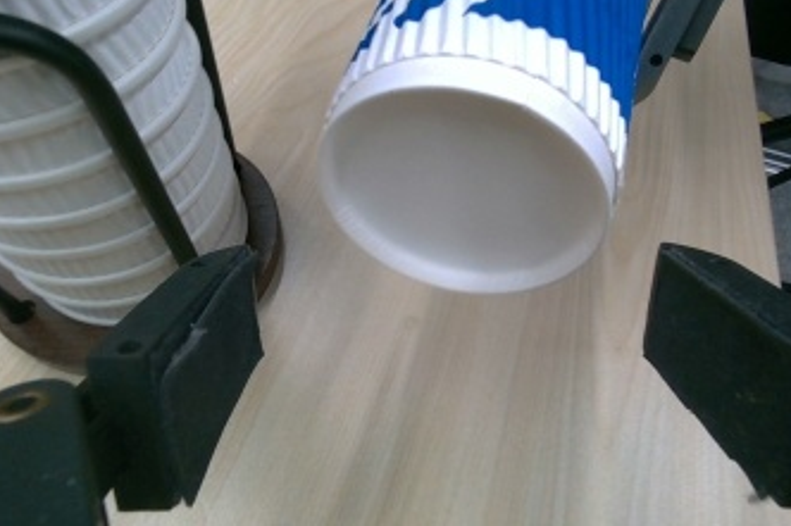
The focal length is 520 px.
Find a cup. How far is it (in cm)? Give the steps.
Position in the image: (475, 146)
Opposite edges: (337, 91), (625, 133)
Size in the image = sqrt((625 - 337)^2 + (133 - 91)^2) = 291 px
True size ≈ 5.0 cm
Distance = focal length * true size / size in the image = 520 * 5.0 / 291 = 8.9 cm
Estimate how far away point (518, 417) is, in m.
0.182
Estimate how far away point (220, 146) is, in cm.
16.5
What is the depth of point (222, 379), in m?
0.080
